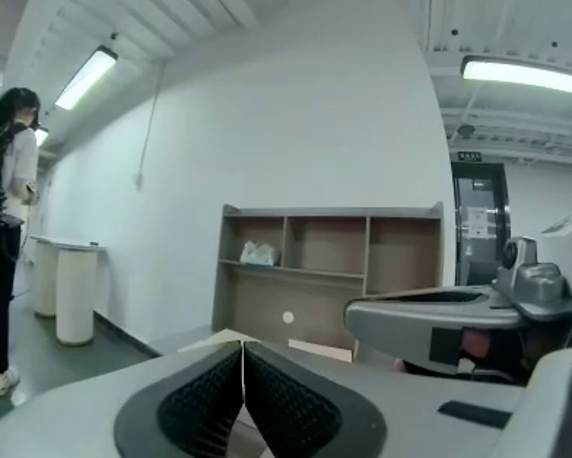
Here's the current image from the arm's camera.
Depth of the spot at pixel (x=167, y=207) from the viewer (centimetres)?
135.1 centimetres

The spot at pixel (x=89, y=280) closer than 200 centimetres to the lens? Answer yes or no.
yes

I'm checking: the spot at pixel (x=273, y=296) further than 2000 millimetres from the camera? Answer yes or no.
no

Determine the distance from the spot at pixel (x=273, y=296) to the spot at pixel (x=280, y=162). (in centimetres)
65.4 centimetres

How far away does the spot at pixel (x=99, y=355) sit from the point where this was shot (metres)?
1.033 metres

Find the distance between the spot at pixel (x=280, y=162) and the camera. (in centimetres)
108.8 centimetres

